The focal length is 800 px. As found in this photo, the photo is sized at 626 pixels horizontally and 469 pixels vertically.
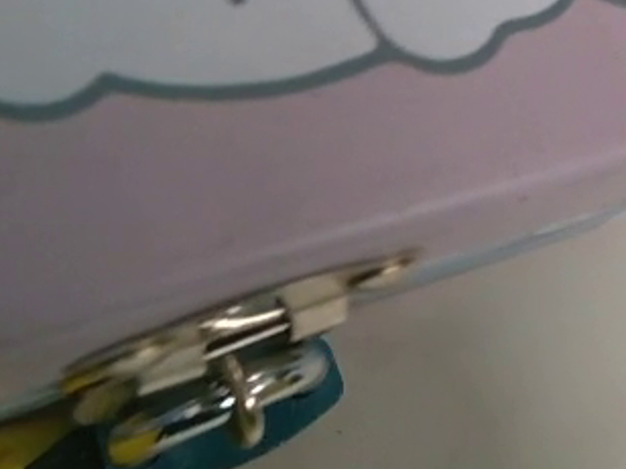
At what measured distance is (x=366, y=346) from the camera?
12.0 cm

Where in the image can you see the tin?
(407,114)

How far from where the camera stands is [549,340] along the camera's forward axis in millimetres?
127

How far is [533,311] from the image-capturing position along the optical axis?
0.420ft

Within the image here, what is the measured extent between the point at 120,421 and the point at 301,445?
0.127ft

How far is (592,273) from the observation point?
13.3cm

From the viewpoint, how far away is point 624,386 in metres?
0.128

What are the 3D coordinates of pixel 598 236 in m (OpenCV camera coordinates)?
(0.050, 0.001, 0.135)

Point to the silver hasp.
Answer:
[234,327]

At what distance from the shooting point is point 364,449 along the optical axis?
116mm

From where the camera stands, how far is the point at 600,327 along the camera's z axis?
0.130 m

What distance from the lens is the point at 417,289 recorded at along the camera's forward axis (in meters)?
0.124

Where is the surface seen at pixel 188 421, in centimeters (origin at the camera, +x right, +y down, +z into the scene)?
(-1.1, 1.7, 7.9)
